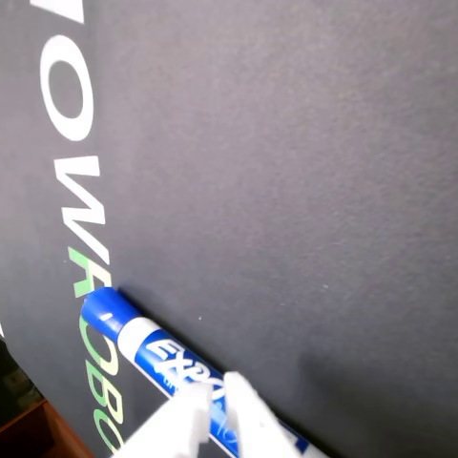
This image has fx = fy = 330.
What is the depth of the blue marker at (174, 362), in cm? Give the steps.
True size ≈ 1.7 cm
Endpoints: (155, 384), (187, 349)
Apparent size = sqrt((187 - 155)^2 + (384 - 349)^2) = 47 px
Distance from the camera = focal length * true size / apparent size = 330 * 1.7 / 47 = 11.9 cm
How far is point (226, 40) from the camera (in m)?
0.08
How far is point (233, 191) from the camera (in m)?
0.09
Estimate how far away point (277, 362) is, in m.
0.10
